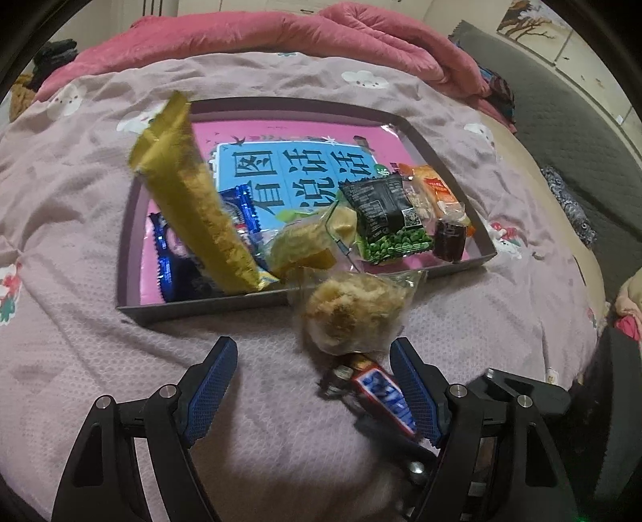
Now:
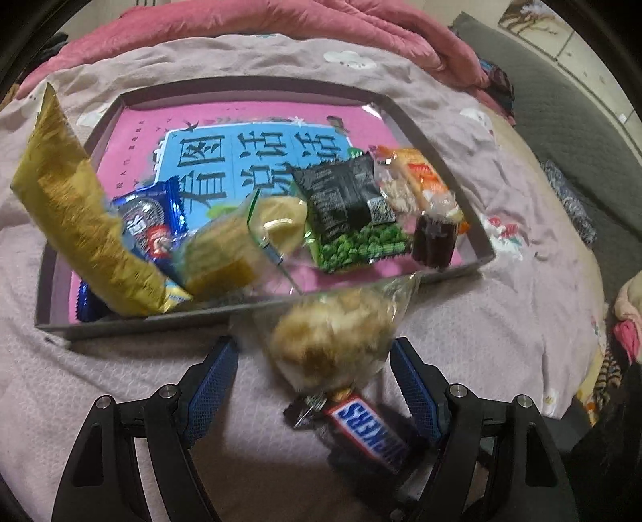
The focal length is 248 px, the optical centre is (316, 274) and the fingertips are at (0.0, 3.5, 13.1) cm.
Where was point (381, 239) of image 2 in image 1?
[411, 240]
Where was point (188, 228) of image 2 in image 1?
[261, 228]
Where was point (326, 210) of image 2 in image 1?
[372, 217]
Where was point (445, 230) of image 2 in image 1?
[457, 232]
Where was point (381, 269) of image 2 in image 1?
[409, 262]
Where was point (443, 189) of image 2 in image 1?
[454, 200]
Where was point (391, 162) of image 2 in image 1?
[412, 178]
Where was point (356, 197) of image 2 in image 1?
[393, 207]
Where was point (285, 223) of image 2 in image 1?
[344, 225]
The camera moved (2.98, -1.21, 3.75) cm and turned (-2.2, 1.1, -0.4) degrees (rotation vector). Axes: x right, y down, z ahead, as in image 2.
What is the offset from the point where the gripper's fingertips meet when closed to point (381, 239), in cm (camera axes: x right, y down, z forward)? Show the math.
In image 1: (411, 240)
Lens distortion: too large to triangulate
Depth by eye ≈ 12.7 cm
Right of the camera = (x − centre x) × depth ÷ focal length = (381 − 316) × 12.7 ÷ 248 = 3.3 cm
Down from the camera = (y − centre y) × depth ÷ focal length = (239 − 274) × 12.7 ÷ 248 = -1.8 cm
Offset = (right, down, depth) − fingertips = (3.3, -1.8, 12.7) − (0.0, 3.5, 13.1) = (3.3, -5.3, -0.4) cm
Between the fingers? no
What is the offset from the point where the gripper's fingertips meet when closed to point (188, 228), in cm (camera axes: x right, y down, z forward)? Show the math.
In image 1: (261, 228)
Lens distortion: too large to triangulate
Depth by eye ≈ 13.1 cm
Right of the camera ≈ -7.6 cm
Down from the camera ≈ -2.8 cm
Offset = (right, down, depth) − fingertips = (-7.6, -2.8, 13.1) − (0.0, 3.5, 13.1) = (-7.6, -6.3, 0.0) cm
Between the fingers? no
